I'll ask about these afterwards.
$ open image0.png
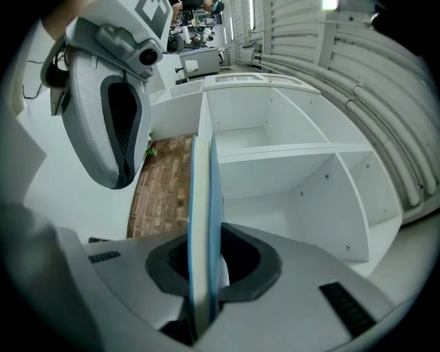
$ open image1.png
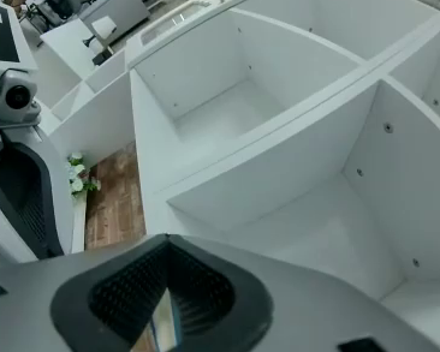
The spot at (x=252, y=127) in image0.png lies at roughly 58cm from the camera.
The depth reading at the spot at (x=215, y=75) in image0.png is 52cm.
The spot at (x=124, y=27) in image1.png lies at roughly 171cm from the camera.
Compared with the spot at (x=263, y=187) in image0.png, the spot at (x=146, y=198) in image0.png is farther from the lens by 20cm.
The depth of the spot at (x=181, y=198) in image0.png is 49cm.
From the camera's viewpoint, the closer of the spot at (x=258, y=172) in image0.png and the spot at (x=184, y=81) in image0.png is the spot at (x=258, y=172) in image0.png.
